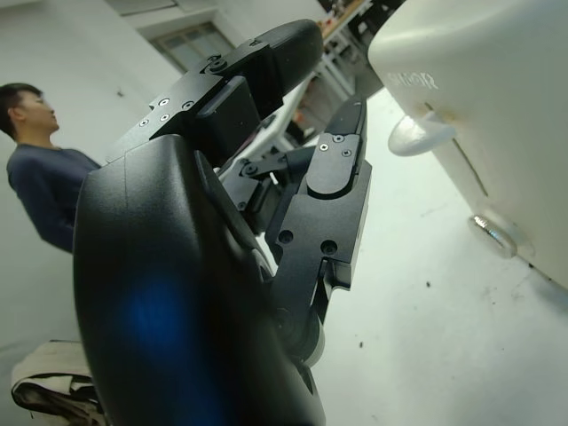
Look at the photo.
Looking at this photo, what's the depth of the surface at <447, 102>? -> 0.125 m
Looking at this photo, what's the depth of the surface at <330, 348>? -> 0.273 m
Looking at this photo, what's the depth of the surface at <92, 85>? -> 2.286 m
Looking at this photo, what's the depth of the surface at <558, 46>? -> 0.075 m
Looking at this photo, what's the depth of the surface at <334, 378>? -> 0.250 m
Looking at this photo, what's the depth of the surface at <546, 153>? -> 0.105 m
